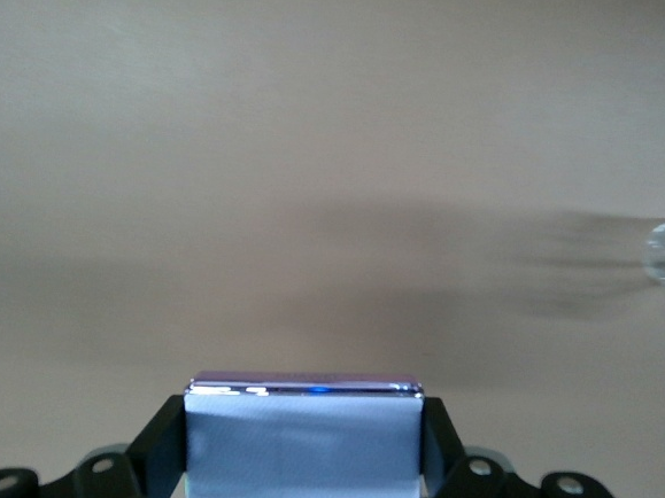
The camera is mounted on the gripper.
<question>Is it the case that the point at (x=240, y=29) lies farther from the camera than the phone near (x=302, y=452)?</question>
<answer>Yes</answer>
